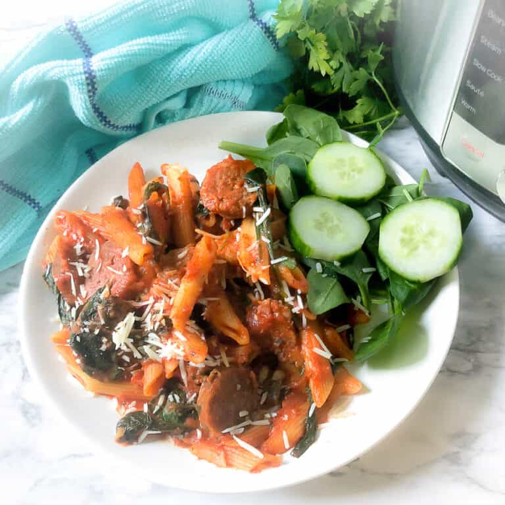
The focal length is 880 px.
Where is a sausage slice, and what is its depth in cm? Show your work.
Location: (226, 398)
Opposite edges: (204, 427), (248, 369)
Apparent size = √((248 − 204)² + (427 − 369)²) = 73 px
Physical size ≈ 3.9 cm
Distance = focal length × physical size ÷ apparent size = 880 × 3.9 ÷ 73 = 47.0 cm
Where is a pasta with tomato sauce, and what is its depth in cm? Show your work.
Location: (198, 317)
Opposite edges: (100, 212), (311, 440)
Apparent size = √((311 − 100)² + (440 − 212)²) = 311 px
Physical size ≈ 17.1 cm
Distance = focal length × physical size ÷ apparent size = 880 × 17.1 ÷ 311 = 48.4 cm
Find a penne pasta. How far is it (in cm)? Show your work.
Location: (192, 282)
Opposite edges: (174, 329), (210, 238)
Apparent size = √((210 − 174)² + (329 − 238)²) = 98 px
Physical size ≈ 5.2 cm
Distance = focal length × physical size ÷ apparent size = 880 × 5.2 ÷ 98 = 46.7 cm
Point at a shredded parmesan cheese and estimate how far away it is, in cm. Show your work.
Location: (248, 447)
Opposite edges: (231, 435), (263, 457)
Apparent size = √((263 − 231)² + (457 − 435)²) = 39 px
Physical size ≈ 2.0 cm
Distance = focal length × physical size ÷ apparent size = 880 × 2.0 ÷ 39 = 45.1 cm
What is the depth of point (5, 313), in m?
0.551
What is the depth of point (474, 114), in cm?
45.9
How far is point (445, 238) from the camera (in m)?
0.471
